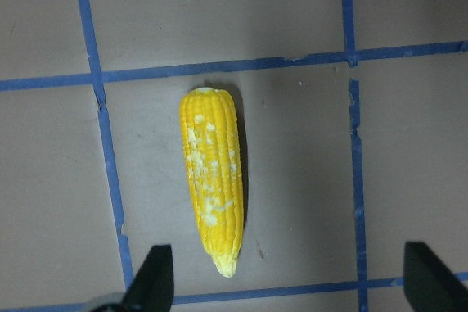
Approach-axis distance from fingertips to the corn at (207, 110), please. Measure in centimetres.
15.3 centimetres
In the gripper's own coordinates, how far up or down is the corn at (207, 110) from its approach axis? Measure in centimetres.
Up 4.6 centimetres
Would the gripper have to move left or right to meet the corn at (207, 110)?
Left
